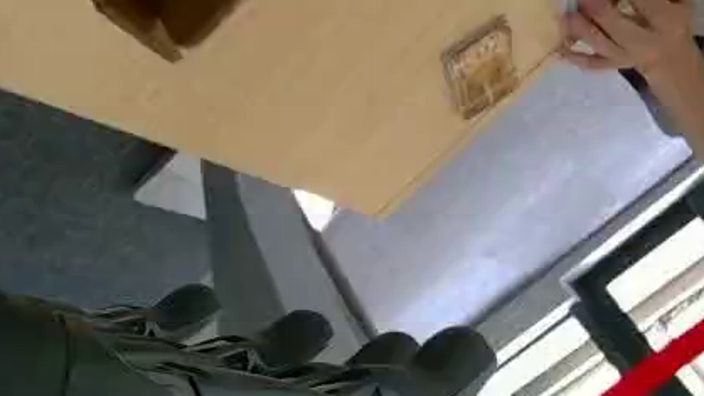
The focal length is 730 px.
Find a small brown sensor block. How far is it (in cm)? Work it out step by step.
Location: (480, 68)
Edge pixels: (451, 89), (513, 49)
Apparent size = √((513 - 451)² + (89 - 49)²) = 74 px
Actual size ≈ 5.7 cm
Distance = focal length × actual size / apparent size = 730 × 5.7 / 74 = 56.2 cm
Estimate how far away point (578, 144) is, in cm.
258.4
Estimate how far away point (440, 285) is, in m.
2.982
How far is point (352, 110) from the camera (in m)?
0.528
